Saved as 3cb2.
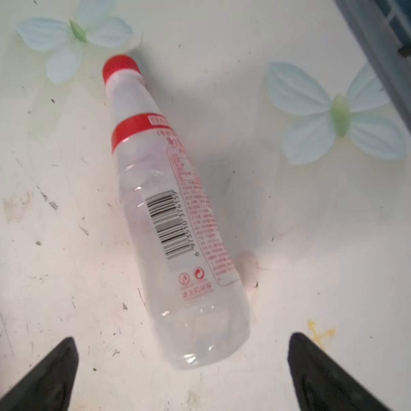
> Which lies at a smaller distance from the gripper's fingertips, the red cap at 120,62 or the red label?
the red label
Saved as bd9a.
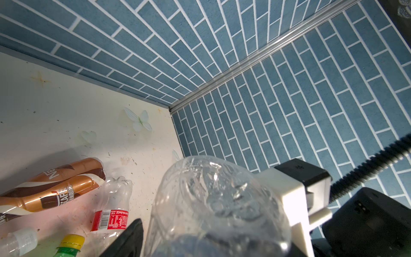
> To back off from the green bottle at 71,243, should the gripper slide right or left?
right
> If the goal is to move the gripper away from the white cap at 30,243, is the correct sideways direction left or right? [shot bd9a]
right
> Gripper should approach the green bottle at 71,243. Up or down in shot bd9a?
down
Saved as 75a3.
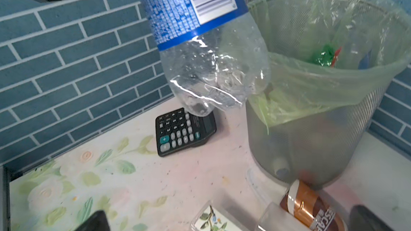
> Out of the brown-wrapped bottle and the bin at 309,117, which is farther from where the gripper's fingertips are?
the brown-wrapped bottle
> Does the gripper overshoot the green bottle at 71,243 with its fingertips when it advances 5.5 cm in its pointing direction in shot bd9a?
nope
